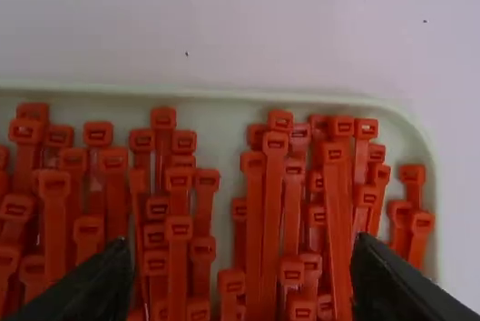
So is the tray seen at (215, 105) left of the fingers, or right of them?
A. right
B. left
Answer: B.
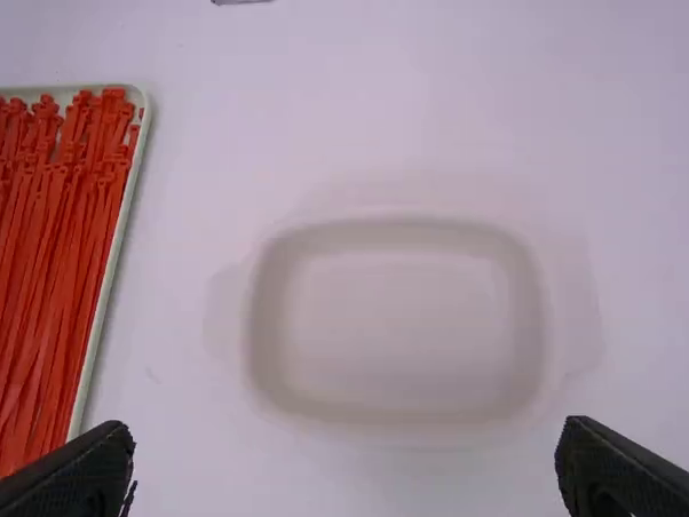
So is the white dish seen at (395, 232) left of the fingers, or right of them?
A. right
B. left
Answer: A.
